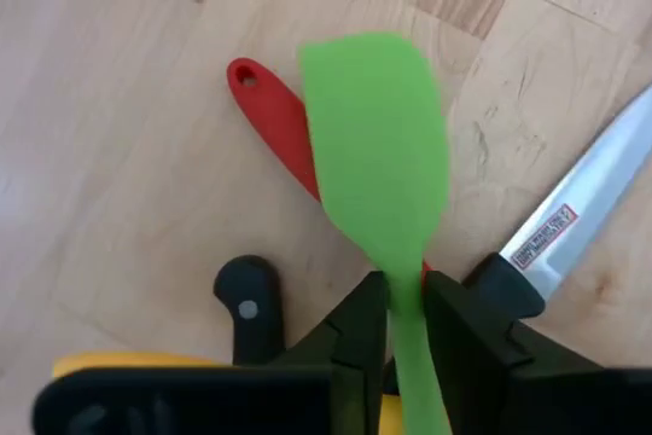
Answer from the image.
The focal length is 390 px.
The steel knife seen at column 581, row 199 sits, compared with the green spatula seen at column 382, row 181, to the right in the photo.
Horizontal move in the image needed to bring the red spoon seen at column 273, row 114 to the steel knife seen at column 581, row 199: right.
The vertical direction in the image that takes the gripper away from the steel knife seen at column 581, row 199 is down.
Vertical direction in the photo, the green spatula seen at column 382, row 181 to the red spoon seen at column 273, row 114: up.
